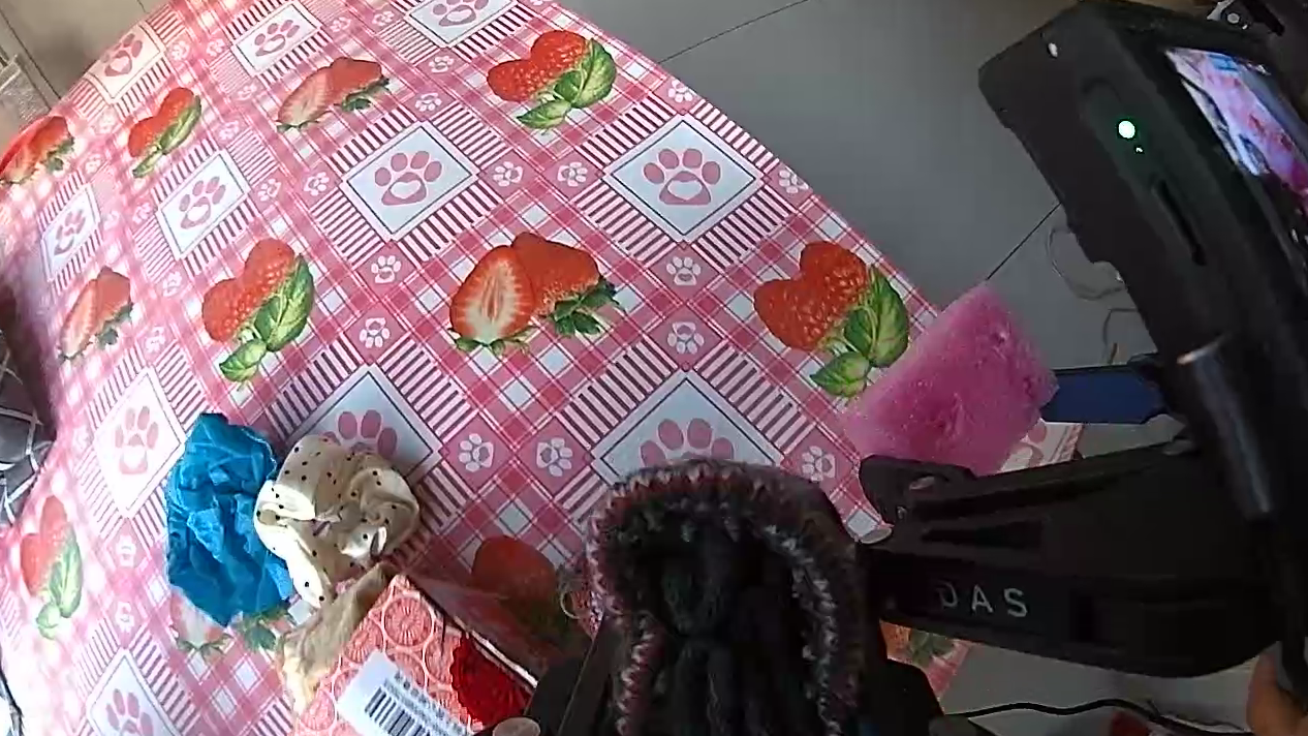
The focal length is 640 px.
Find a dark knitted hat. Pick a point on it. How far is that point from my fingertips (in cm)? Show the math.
Where the fingertips would meet: pixel (729, 618), depth: about 13.1 cm
Dark knitted hat: pixel (733, 660), depth: about 8.0 cm
Ahead = object depth - fingertip depth = 8.0 - 13.1 = -5.1 cm
Right of the fingertips: about 0.0 cm
Down from the fingertips: about -0.8 cm
Distance = sqrt(ahead^2 + right^2 + down^2) = sqrt((-5.1)^2 + 0.0^2 + (-0.8)^2) = 5.2 cm
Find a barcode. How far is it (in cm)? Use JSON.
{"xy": [398, 714], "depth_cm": 13.6}
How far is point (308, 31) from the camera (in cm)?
34.9
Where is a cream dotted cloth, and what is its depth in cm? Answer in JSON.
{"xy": [335, 514], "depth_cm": 24.6}
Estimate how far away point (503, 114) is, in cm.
35.6
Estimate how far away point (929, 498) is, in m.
0.14
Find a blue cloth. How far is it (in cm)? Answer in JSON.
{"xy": [214, 514], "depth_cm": 22.6}
